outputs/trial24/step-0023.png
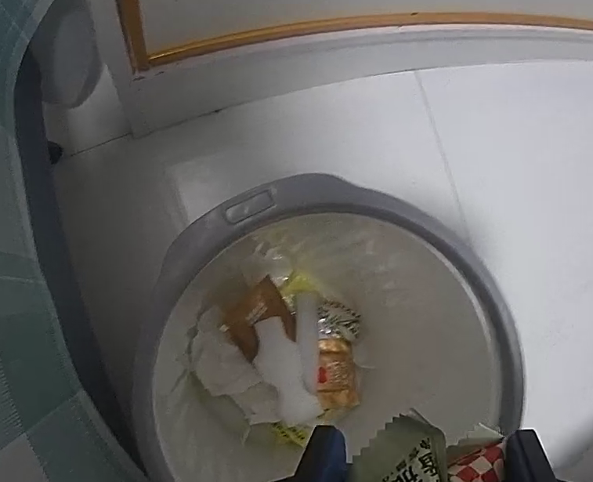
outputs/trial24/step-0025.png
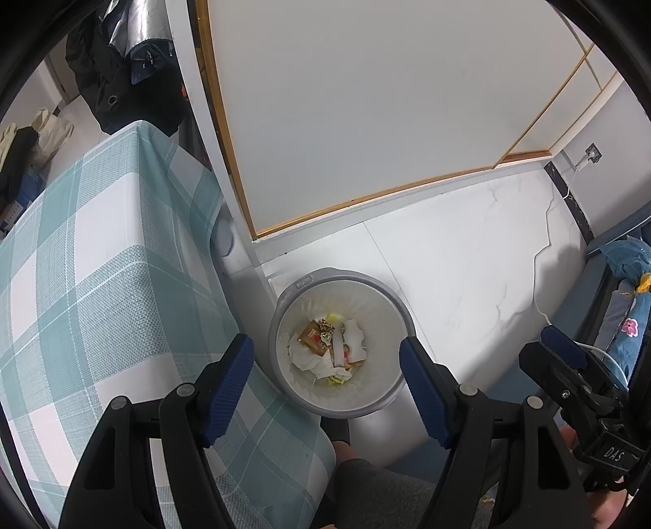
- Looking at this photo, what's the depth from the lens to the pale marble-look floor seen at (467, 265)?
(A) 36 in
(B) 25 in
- (B) 25 in
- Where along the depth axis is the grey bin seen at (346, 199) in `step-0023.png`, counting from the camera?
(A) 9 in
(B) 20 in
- (A) 9 in
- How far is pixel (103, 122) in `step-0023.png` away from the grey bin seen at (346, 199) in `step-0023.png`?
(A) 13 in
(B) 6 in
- (A) 13 in
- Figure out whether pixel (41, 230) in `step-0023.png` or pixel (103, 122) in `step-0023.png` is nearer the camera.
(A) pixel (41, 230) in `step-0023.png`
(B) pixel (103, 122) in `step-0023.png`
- (A) pixel (41, 230) in `step-0023.png`
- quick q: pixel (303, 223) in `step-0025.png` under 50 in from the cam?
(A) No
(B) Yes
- (B) Yes
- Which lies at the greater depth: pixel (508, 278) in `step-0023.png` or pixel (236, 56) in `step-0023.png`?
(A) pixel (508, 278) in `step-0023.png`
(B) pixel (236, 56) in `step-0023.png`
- (A) pixel (508, 278) in `step-0023.png`
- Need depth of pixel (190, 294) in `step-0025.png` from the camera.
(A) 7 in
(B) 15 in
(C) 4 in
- (A) 7 in
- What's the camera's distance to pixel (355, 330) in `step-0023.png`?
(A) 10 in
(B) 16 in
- (B) 16 in
